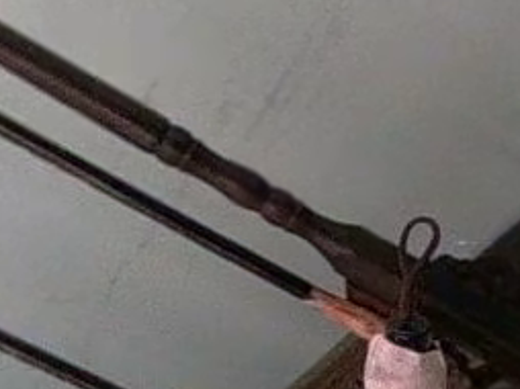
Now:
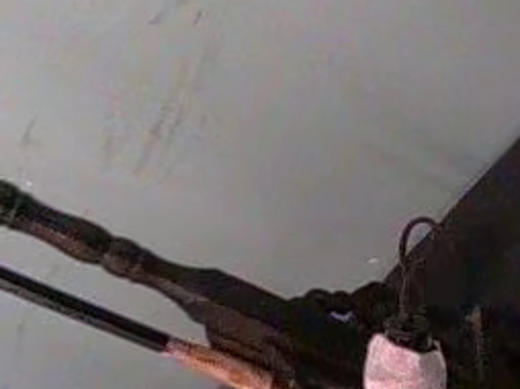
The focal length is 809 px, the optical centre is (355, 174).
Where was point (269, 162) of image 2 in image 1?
[377, 138]
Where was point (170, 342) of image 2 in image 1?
[313, 291]
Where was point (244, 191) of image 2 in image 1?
[349, 164]
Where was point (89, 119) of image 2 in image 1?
[211, 84]
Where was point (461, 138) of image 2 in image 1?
out of view
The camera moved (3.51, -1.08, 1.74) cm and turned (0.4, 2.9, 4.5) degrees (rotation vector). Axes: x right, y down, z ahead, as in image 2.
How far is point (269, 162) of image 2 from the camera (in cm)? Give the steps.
Match in image 1: (377, 138)
Lens distortion: small
Without the rotation = (377, 138) rotated by (-0.4, -2.9, -4.5) degrees = (333, 144)
Shift in x = 333 - 269 = 64 px
Pixels from centre = 333 - 355 = -22 px
Depth = (focal length × move right - pixels from centre × move ahead) / shift = (809 × 3.51 - (-22) × 1.74) / 64 = (2839.59 - (-38.28)) / 64 = 2877.87 / 64 = 45.0 cm
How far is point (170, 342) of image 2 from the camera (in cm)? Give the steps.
Match in image 1: (313, 291)
Lens distortion: small
Without the rotation = (313, 291) rotated by (-0.4, -2.9, -4.5) degrees = (281, 302)
Shift in x = 281 - 170 = 111 px
Pixels from centre = 281 - 355 = -74 px
Depth = (focal length × move right - pixels from centre × move ahead) / shift = (809 × 3.51 - (-74) × 1.74) / 111 = (2839.59 - (-128.76)) / 111 = 2968.35 / 111 = 26.7 cm
